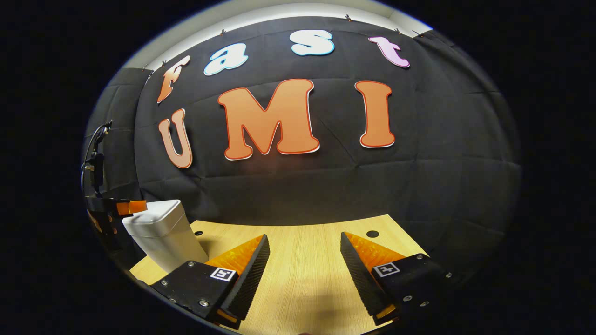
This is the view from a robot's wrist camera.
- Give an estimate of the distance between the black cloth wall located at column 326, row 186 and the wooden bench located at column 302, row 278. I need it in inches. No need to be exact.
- Approximately 16 in.
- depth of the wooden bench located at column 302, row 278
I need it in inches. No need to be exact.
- Roughly 13 in from the viewpoint.
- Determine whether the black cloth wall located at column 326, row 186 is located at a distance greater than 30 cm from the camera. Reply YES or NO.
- YES
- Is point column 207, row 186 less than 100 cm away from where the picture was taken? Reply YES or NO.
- YES
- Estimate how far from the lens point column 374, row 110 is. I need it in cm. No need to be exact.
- I'd estimate 48 cm.
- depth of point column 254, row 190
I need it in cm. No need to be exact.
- I'd estimate 60 cm.
